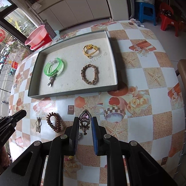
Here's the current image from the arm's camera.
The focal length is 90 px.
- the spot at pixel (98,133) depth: 0.08 m.
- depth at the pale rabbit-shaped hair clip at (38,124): 0.25 m.
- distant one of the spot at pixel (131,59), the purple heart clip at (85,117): The spot at pixel (131,59).
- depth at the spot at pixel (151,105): 0.18 m.
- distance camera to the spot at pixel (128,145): 0.06 m.
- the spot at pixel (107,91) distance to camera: 0.22 m.
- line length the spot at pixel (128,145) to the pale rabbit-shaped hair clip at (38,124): 0.29 m.
